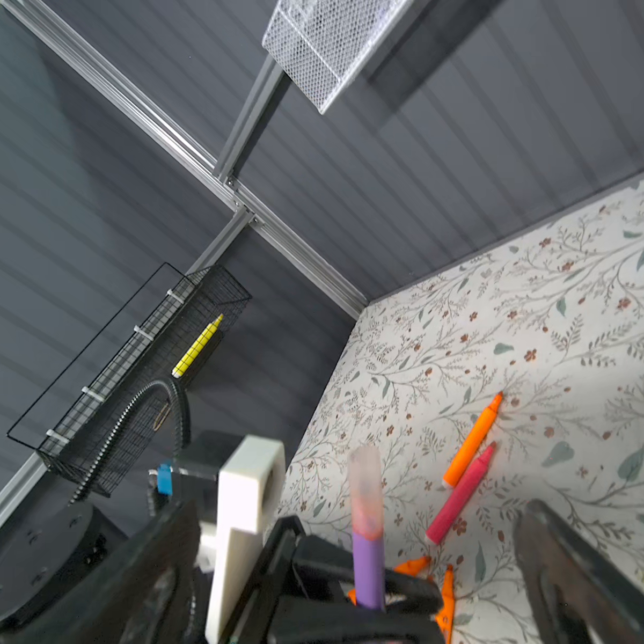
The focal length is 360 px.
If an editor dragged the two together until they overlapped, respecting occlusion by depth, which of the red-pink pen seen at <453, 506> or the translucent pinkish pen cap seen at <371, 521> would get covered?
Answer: The red-pink pen.
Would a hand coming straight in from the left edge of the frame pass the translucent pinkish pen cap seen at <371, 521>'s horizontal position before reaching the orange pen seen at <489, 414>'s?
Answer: Yes.
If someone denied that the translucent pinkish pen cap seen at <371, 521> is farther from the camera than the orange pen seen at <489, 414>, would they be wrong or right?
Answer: Right.
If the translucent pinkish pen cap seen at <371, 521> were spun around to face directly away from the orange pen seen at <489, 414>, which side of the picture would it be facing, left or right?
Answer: Left.
